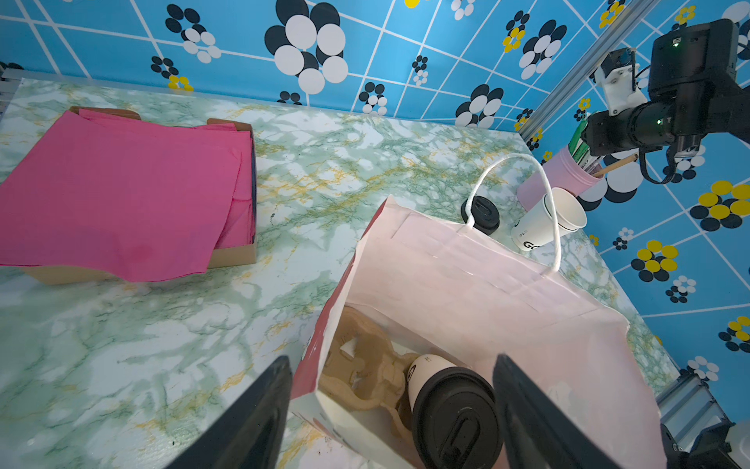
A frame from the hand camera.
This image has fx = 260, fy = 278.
the brown cup carrier @ (363,380) offset from fingertips = 1 inch left, then 9 inches down, then 6 inches forward.
distance, fingertips to the bag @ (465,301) = 7 inches.
fingertip plane to the black lid @ (454,419) = 3 inches.
lateral move to align with the black lid @ (454,419) = 2 inches right.
